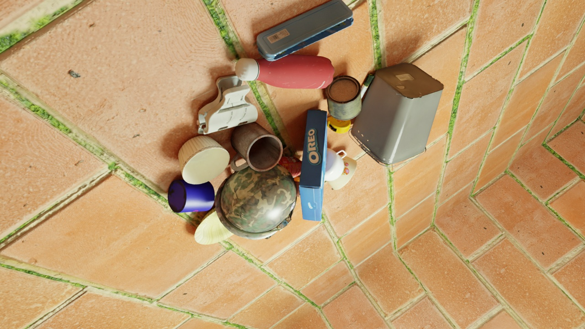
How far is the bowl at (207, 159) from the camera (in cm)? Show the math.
Opposite edges: (178, 157), (230, 157)
Physical span ≈ 11.8 cm
Apparent span = 230 − 178 = 52 px
Focal length ≈ 420 px
Depth = focal length × physical span ÷ apparent span = 420 × 11.8 ÷ 52 = 95.3 cm
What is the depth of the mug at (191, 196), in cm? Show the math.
Opposite edges: (167, 196), (215, 196)
Physical span ≈ 11.6 cm
Apparent span = 215 − 167 = 48 px
Depth = focal length × physical span ÷ apparent span = 420 × 11.6 ÷ 48 = 101.5 cm
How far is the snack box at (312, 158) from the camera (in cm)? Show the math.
Opposite edges: (317, 109), (308, 220)
Physical span ≈ 29.8 cm
Apparent span = √((317 − 308)² + (220 − 109)²) = 111 px
Depth = focal length × physical span ÷ apparent span = 420 × 29.8 ÷ 111 = 112.8 cm
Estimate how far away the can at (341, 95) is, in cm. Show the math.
Opposite edges: (343, 75), (343, 120)
Physical span ≈ 11.5 cm
Apparent span = 120 − 75 = 45 px
Depth = focal length × physical span ÷ apparent span = 420 × 11.5 ÷ 45 = 107.3 cm
